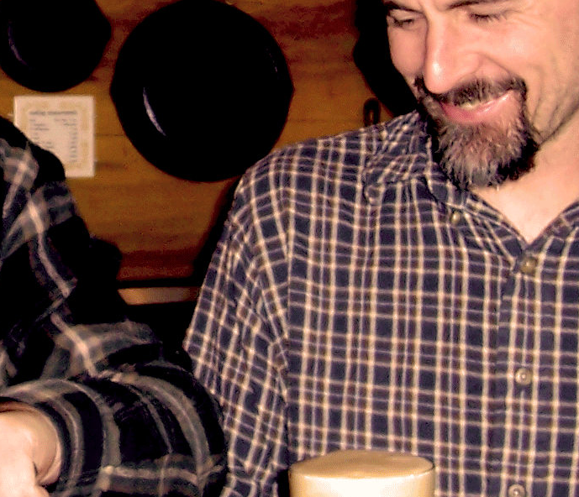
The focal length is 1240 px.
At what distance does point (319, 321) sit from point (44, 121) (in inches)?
57.1

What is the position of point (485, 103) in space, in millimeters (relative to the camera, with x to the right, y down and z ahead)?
(215, -160, 1418)

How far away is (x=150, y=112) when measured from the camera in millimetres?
2783

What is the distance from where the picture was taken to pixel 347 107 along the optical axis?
9.67ft

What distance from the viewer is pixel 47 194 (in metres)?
1.38

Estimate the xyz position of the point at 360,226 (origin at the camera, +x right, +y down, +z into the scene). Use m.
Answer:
(0.08, -0.03, 1.51)

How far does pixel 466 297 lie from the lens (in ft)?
4.80

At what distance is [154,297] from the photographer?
2710mm

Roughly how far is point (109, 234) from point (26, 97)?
1.18 ft

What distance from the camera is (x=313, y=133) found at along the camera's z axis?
2.92 m

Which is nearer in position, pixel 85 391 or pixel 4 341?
pixel 85 391

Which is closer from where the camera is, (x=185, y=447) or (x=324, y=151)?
(x=185, y=447)

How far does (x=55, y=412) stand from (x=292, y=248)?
0.56 meters

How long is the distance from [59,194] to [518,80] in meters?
0.53

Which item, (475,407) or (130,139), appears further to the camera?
(130,139)

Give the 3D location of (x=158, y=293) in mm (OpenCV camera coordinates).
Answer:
(-288, 99, 2712)

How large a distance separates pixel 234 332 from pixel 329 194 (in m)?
0.21

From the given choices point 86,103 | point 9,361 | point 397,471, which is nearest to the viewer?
point 397,471

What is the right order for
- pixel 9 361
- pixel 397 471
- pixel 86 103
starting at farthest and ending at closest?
pixel 86 103 → pixel 9 361 → pixel 397 471

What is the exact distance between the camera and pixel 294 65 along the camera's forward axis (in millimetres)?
2909

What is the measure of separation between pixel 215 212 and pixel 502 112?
4.88ft

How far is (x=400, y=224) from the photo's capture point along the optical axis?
59.2 inches

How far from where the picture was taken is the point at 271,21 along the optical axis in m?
2.89
